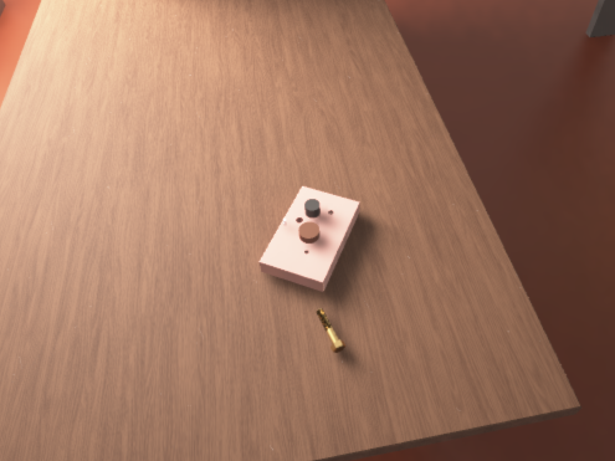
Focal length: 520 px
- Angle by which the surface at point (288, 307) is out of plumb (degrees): 90
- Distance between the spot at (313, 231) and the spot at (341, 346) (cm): 19.7
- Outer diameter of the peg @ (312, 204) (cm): 2.7
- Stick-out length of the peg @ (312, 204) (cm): 2.1
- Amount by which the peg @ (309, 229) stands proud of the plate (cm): 1.4
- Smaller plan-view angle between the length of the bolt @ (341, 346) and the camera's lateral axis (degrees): 66
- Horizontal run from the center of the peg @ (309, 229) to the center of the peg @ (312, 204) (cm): 5.0
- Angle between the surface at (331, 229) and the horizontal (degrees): 0
